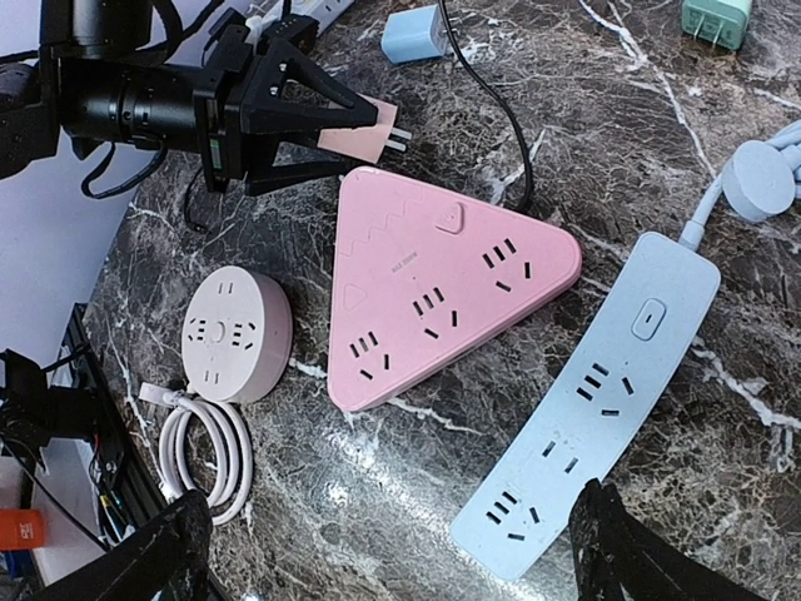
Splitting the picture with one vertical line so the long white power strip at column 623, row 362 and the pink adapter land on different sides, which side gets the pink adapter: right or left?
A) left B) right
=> A
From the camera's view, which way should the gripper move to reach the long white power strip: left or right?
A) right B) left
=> A
